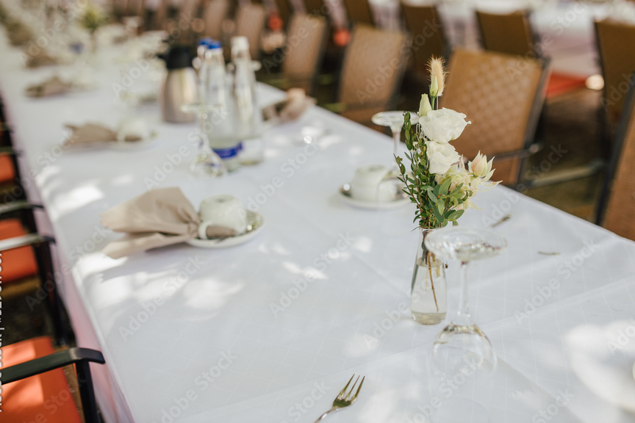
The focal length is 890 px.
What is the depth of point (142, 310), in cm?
134.6
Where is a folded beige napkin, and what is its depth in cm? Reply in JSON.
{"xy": [154, 222], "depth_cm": 148.5}
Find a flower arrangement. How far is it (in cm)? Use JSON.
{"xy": [439, 161], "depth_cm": 114.2}
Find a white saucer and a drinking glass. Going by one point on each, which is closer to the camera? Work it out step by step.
White saucer: at (232, 239), depth ≈ 149.9 cm
Drinking glass: at (203, 147), depth ≈ 186.9 cm
Comparison: 149.9 < 186.9
Answer: white saucer
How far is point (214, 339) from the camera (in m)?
1.27
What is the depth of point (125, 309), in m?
1.35
